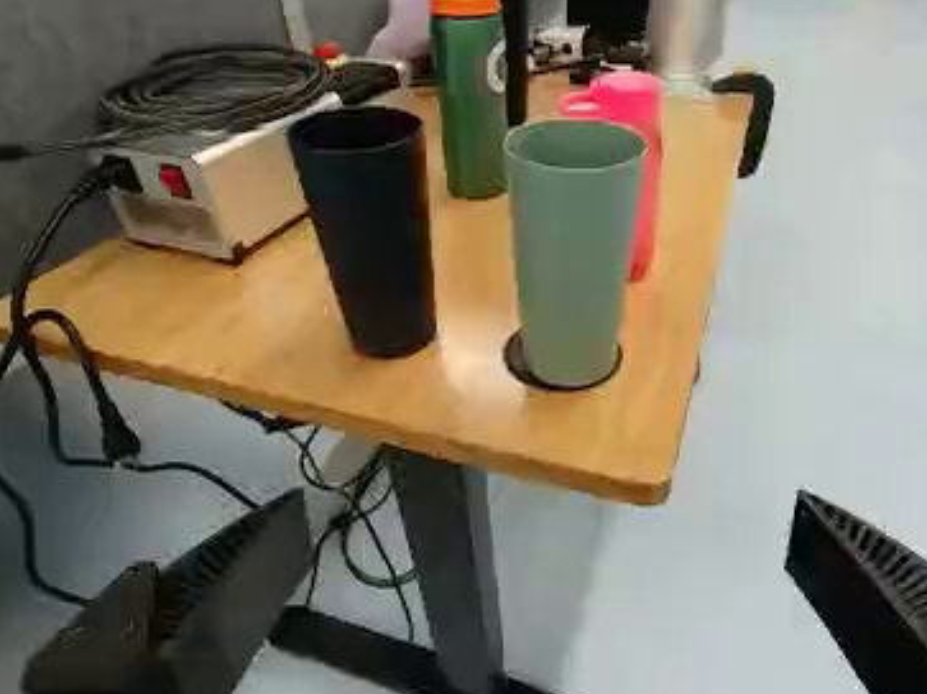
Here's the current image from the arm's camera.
distance from the grey partition seen at (21, 11) to the orange lid seen at (466, 1) is roughly 402 mm
distance from the black cup seen at (369, 228) to the green cup seen at (575, 248) is roughly 138 mm
Comparing the orange lid seen at (466, 1) with the black cup seen at (369, 228), the nearer to the camera is the black cup.
A gripper closing on the black cup seen at (369, 228) needs an opening of about 75 mm.
In reality, the green cup seen at (575, 248) is 75 mm wide.
The maximum extent of the green cup seen at (575, 248) is roughly 182 mm.
From one end to the other, the black cup seen at (369, 228) is roughly 183 mm.
In terms of distance to the camera, between the grey partition seen at (21, 11) and the green cup seen at (575, 248) the larger belongs to the grey partition.
